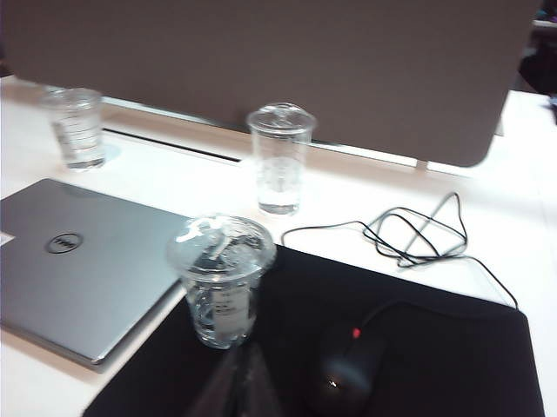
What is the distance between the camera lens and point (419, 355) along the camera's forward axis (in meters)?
0.39

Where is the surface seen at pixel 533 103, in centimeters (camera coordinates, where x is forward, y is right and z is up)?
(114.2, 72.0, 29.8)

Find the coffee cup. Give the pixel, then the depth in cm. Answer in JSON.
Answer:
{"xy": [222, 279], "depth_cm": 32.0}

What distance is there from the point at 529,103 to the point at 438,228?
803 mm

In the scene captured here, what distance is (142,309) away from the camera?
1.326 ft

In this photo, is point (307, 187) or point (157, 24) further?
point (157, 24)

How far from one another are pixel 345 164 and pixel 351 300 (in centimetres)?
36.5

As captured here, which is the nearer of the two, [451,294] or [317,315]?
[317,315]

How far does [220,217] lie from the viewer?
0.38 metres

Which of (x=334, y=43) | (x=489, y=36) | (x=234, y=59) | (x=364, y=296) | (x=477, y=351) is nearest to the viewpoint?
(x=477, y=351)

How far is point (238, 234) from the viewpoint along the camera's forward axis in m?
0.36

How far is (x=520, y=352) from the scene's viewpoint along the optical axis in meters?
0.40

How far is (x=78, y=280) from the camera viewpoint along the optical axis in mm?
437

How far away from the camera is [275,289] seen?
1.499ft

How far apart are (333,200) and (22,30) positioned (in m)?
0.92

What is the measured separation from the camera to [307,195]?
2.140 ft

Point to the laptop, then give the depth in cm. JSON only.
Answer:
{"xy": [78, 261], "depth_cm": 46.3}

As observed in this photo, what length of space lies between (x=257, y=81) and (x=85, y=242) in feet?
1.52

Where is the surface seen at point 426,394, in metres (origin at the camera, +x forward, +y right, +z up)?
(0.351, 0.127, -0.166)
